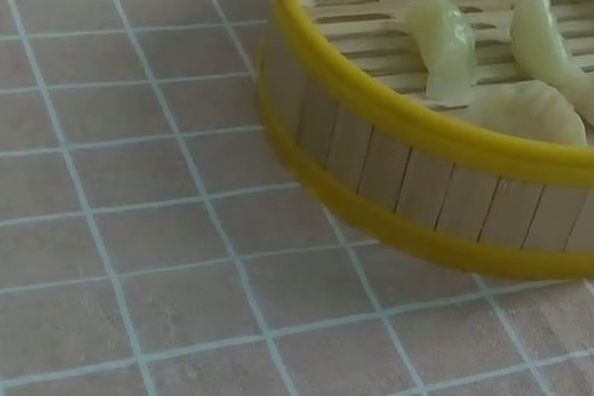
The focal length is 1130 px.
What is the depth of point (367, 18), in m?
0.539
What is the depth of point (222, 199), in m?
0.490
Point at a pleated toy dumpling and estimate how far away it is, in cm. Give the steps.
Position in the image: (523, 108)
Opposite edges: (474, 99), (580, 119)
Span in pixels = √((580 − 474)² + (119 − 99)²) = 108 px
Actual span ≈ 4.8 cm
Depth = focal length × actual span / span in pixels = 1130 × 4.8 / 108 = 50.2 cm
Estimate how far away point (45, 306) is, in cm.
42.4
